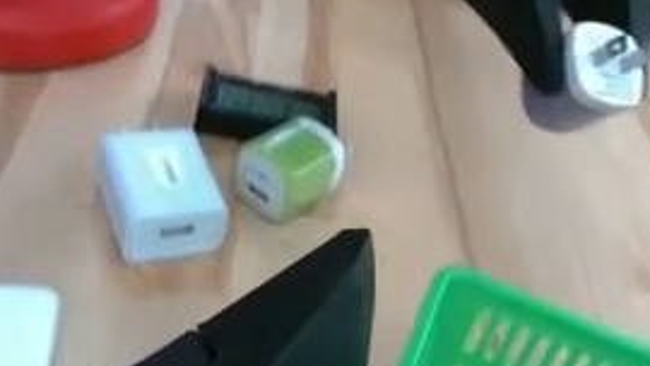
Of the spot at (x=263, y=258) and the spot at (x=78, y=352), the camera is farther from the spot at (x=263, y=258).
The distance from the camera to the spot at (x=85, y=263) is 11.8 in.
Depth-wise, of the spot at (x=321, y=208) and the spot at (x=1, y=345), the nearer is the spot at (x=1, y=345).
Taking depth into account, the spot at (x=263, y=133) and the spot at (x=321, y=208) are 1.8 in apart.
